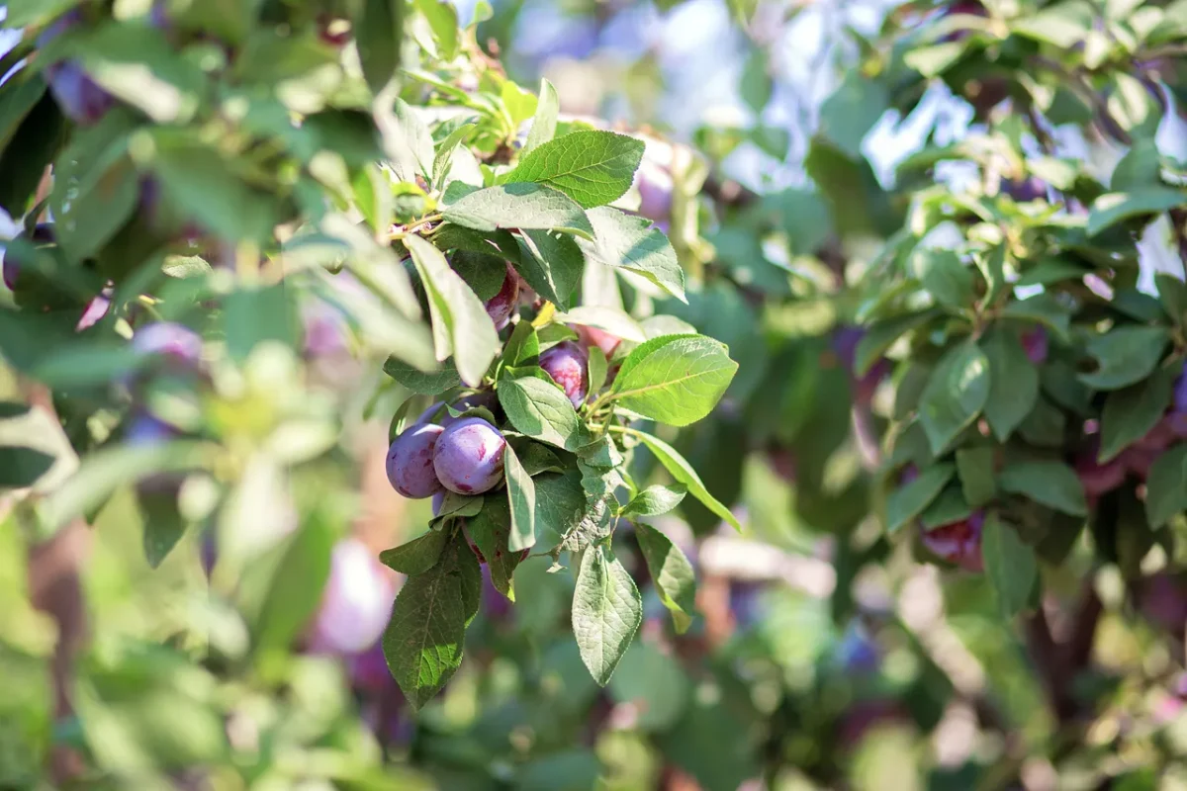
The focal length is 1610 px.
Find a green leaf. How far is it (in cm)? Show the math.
Location: (432, 624)
Edges: (409, 702), (463, 541)
Apparent span = sqrt((463 - 409)^2 + (702 - 541)^2) = 170 px
Actual span: about 7.5 cm
Depth = focal length * actual span / apparent span = 1610 * 7.5 / 170 = 71.0 cm
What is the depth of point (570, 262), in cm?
69.3
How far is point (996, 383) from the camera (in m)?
0.859
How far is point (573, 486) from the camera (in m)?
0.685
